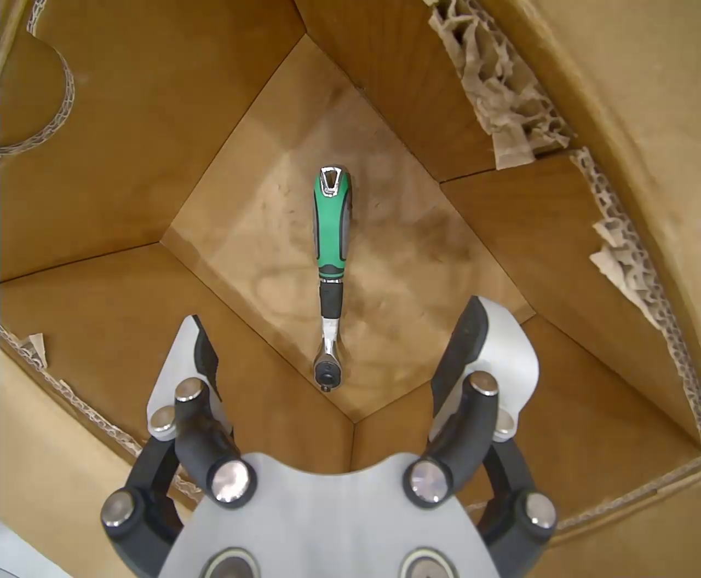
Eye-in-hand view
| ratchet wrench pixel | (331, 235) |
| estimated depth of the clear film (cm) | not in this picture |
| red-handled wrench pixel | not in this picture |
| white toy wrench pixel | not in the image |
